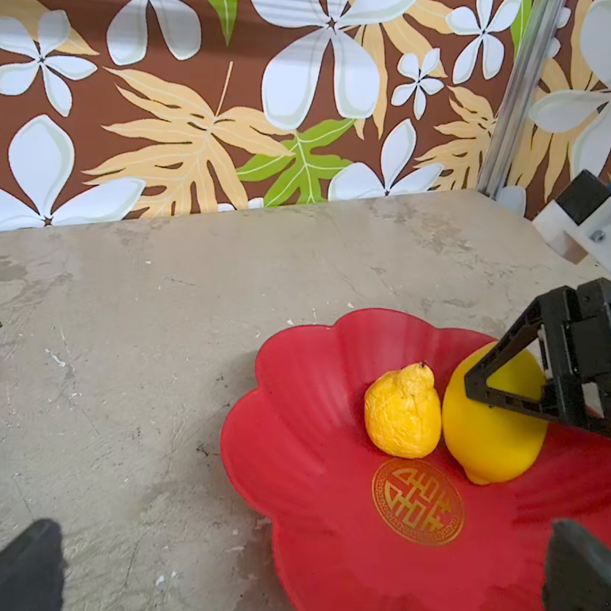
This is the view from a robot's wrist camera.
Which side of the wrinkled yellow fruit at pixel x=402, y=399 do I nudge, left or right, so it ends up closer to the middle of the image? Answer: Right.
Suppose a gust pushed the wrinkled yellow fruit at pixel x=402, y=399 rightward in the camera's view. Would that bring it nearer to the lemon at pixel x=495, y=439 side to side? Answer: Yes.
If pixel rows were numbered from the bottom of the photo upward, which of the gold emblem or the wrinkled yellow fruit at pixel x=402, y=399 would sit on a lower-numbered row? Answer: The gold emblem.
Trimming one side off the image so that the gold emblem stays in, which side goes, the left or right? Answer: Left.
To turn away from the lemon, should the wrist camera pan right or left? Answer: Left.
